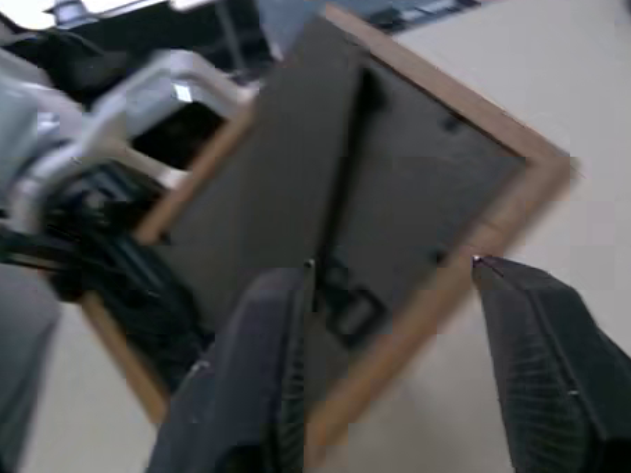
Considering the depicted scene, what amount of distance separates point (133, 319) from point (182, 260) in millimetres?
29

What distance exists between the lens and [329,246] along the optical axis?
185mm

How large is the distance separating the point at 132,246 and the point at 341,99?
10.1cm

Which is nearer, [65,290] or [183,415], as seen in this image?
[183,415]

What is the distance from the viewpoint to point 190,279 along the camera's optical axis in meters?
0.210

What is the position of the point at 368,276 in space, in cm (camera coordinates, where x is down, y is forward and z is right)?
(1.3, 17.4, 1.7)

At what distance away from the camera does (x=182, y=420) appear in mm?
63

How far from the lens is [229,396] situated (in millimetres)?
62

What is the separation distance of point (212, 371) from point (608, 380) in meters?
0.046

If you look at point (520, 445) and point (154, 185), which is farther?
point (154, 185)

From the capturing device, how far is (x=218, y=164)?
0.712 ft

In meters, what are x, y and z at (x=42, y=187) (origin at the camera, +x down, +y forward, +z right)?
(-0.019, 0.219, -0.107)

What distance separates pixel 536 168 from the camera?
153 millimetres

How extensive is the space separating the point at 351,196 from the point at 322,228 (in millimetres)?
15

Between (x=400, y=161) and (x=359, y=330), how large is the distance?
57 millimetres

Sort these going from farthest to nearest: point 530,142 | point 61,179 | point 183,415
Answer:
point 61,179 > point 530,142 > point 183,415

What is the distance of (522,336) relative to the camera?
0.245ft

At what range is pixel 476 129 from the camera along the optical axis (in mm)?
168

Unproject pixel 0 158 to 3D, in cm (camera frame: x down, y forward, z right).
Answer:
(-3.2, 23.1, -13.1)

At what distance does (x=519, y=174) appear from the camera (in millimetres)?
156

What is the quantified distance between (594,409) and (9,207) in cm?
23.0

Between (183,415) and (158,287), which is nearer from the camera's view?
(183,415)

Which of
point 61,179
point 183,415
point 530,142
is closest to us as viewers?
point 183,415
